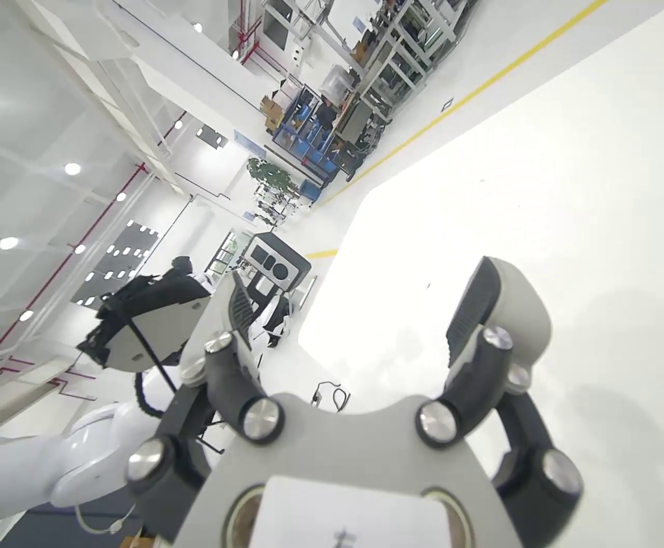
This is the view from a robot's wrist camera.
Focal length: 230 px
The camera is separated from the surface at 414,57 by 3.31 m.
Between the surface at 253,92 and the surface at 359,135, the one that comes first in depth is the surface at 359,135.
Between the surface at 621,40 and the surface at 311,132, the one that lies farther from the camera is the surface at 311,132.
Between the surface at 317,104 and the surface at 274,71, the one closer to the camera is the surface at 317,104.
The distance of the surface at 274,71 from the surface at 253,92 is about 2.37 m.
A string stretched from the surface at 317,104 to the surface at 414,57 would measure 2.25 m.
The 3D distance between the surface at 311,132 and the surface at 621,40 comes to 5.32 m.
